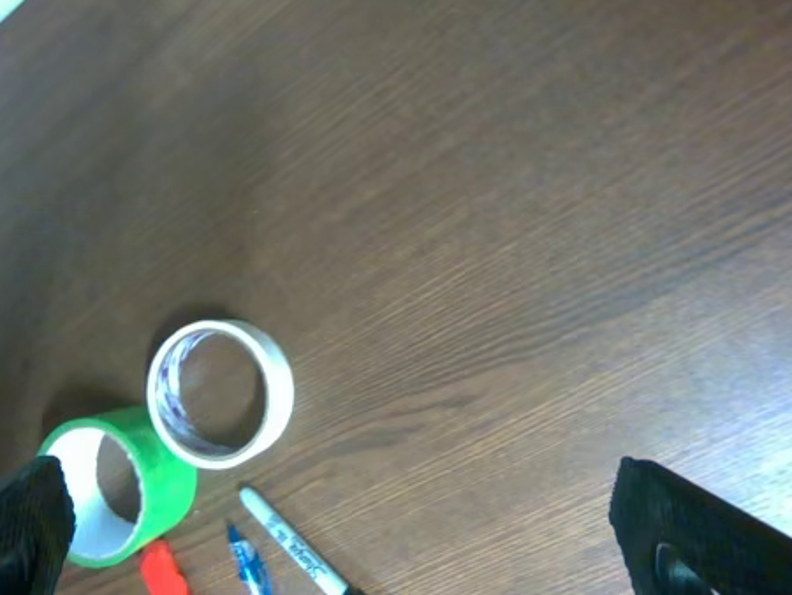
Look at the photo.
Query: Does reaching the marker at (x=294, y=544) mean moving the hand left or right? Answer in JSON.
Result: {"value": "left"}
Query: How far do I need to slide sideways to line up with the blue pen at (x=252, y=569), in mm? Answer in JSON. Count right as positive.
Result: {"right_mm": -60}
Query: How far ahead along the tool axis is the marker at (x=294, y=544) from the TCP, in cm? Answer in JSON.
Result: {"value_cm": 17}
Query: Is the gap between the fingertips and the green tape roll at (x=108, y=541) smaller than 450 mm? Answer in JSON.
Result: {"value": true}
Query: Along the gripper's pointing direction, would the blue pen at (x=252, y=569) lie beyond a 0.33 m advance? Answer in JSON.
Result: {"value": false}
